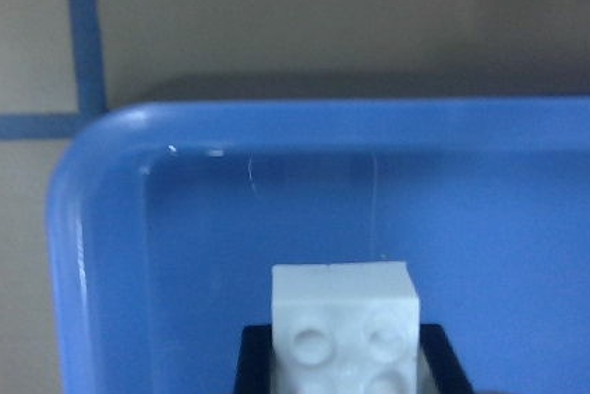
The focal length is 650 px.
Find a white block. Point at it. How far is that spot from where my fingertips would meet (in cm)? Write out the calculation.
Where the fingertips would meet: at (341, 364), depth ~ 16.0 cm
White block: at (345, 319), depth ~ 14.1 cm
Forward = object depth - fingertip depth = 14.1 - 16.0 = -1.9 cm
Right of the fingertips ~ -0.1 cm
Down from the fingertips ~ -1.7 cm
Straight-line distance = sqrt(forward**2 + right**2 + down**2) = sqrt((-1.9)**2 + (-0.1)**2 + (-1.7)**2) = 2.6 cm
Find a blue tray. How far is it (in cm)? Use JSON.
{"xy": [561, 227], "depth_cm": 23.4}
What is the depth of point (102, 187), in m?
0.214
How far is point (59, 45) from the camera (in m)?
0.217
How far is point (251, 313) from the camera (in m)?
0.243
